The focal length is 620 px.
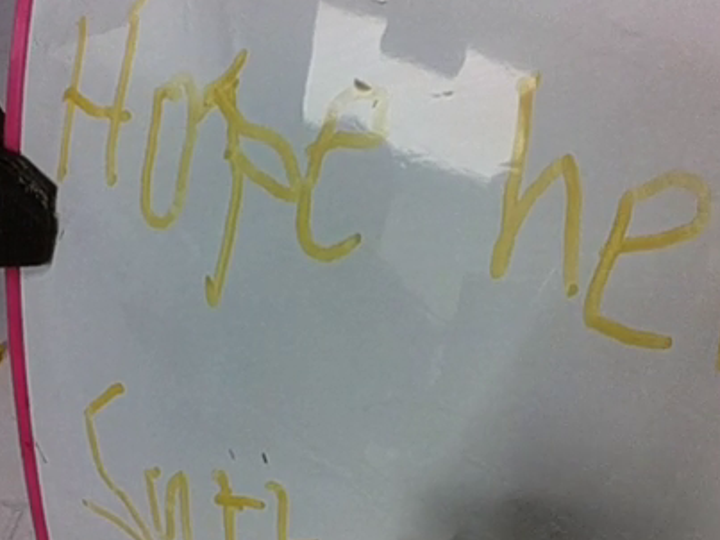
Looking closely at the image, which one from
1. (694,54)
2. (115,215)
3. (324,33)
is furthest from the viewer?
(115,215)

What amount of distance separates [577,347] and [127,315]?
0.105 metres

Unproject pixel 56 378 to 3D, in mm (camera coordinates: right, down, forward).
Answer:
(-87, 30, 160)

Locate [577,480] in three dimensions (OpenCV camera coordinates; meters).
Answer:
(0.045, 0.043, 0.117)

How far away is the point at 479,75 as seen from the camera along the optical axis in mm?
107

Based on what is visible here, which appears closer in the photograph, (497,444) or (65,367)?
(497,444)

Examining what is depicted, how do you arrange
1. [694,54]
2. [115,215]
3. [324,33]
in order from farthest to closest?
[115,215] > [324,33] > [694,54]

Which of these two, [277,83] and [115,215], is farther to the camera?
[115,215]

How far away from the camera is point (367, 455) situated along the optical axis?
0.433 feet

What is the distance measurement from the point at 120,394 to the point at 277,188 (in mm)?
73

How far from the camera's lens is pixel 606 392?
111 mm

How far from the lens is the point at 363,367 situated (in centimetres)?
12.7

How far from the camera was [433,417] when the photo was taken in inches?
4.90

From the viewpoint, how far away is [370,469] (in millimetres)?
132

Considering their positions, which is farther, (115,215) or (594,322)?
(115,215)

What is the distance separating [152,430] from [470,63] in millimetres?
117

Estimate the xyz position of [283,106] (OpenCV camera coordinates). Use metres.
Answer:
(-0.015, -0.033, 0.120)

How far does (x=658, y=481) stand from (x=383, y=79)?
0.097 metres

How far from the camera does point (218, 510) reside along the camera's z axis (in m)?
0.151

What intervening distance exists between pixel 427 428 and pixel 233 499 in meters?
0.058

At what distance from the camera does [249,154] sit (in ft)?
0.410

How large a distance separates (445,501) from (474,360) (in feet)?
0.113

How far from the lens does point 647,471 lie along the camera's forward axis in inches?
4.39
